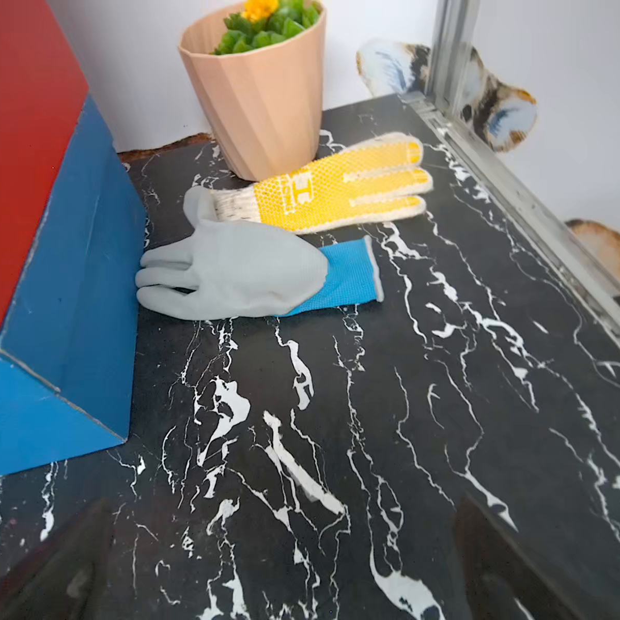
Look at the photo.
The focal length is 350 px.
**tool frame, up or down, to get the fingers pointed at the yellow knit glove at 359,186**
up

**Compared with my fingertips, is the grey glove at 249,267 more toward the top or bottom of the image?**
top

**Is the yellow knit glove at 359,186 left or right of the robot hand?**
right

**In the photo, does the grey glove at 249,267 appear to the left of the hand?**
yes

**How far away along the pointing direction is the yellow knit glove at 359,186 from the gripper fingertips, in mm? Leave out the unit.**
295

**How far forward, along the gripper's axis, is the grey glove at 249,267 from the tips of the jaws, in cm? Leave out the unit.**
20.5

